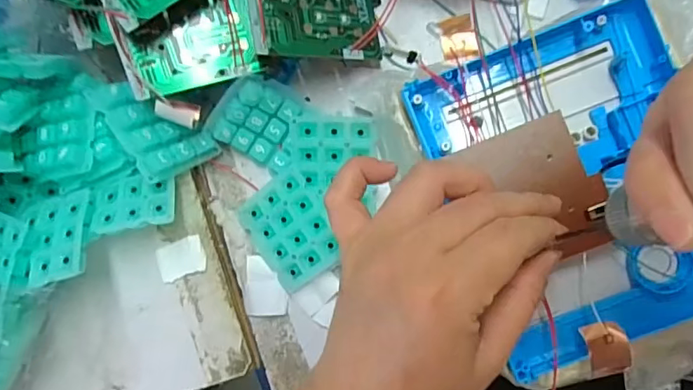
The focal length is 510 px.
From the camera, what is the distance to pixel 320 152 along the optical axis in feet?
0.989

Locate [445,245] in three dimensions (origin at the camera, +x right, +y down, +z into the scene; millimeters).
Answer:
(40, 20, 197)

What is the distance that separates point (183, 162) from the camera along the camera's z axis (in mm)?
299

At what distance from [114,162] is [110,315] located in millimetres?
92

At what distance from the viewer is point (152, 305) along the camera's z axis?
1.014 ft

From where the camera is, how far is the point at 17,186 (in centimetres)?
31.5

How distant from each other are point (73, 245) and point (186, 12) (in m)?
0.135

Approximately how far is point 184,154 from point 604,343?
24.4 centimetres

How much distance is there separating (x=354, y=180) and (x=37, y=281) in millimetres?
175

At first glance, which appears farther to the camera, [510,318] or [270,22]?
[270,22]

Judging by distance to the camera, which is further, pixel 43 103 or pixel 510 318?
pixel 43 103

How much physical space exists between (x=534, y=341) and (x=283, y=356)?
0.482 feet

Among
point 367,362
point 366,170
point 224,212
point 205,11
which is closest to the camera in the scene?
point 367,362

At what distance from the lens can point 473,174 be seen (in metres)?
0.232

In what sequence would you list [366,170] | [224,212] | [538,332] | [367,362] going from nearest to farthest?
[367,362], [366,170], [538,332], [224,212]

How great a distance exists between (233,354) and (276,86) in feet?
0.514

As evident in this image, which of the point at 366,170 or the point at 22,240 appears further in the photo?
the point at 22,240

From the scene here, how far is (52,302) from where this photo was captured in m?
0.312

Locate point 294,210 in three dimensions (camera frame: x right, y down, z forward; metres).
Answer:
(-0.029, 0.009, 0.299)

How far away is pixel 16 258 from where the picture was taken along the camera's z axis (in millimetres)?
277

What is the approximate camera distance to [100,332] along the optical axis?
31.3 cm

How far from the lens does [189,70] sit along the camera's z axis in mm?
285

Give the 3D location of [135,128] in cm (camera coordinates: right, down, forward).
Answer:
(-11.2, -3.5, 28.8)
